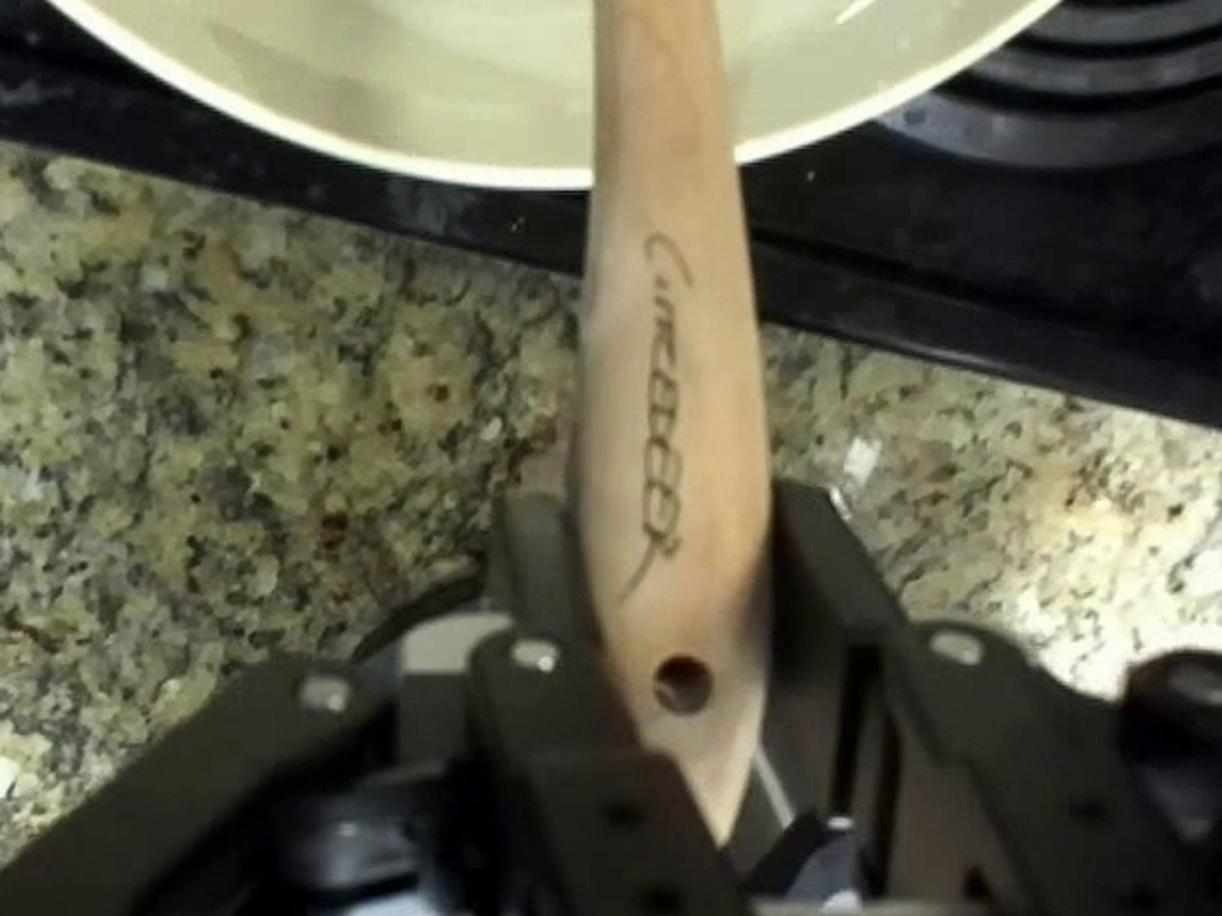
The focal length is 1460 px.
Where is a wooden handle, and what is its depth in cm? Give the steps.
Location: (670, 461)
Edges: (586, 290), (752, 287)
Size in the image = √((752 − 586)² + (290 − 287)²) = 166 px
True size ≈ 1.9 cm
Distance = focal length × true size ÷ size in the image = 1460 × 1.9 ÷ 166 = 16.7 cm
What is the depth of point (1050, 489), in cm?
45.9
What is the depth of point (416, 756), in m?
0.122
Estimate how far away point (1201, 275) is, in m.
0.373
